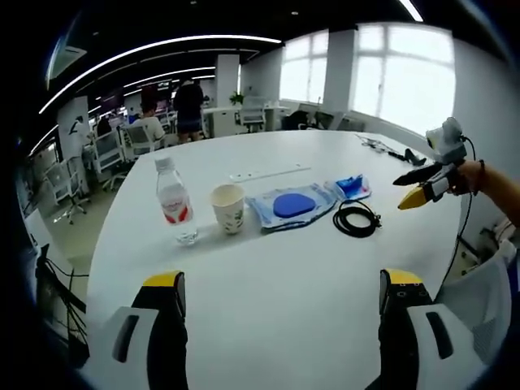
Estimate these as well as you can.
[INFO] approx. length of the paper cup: 9.7 cm
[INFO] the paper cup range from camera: 33.8 cm
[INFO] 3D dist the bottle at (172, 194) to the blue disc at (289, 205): 25.9 cm
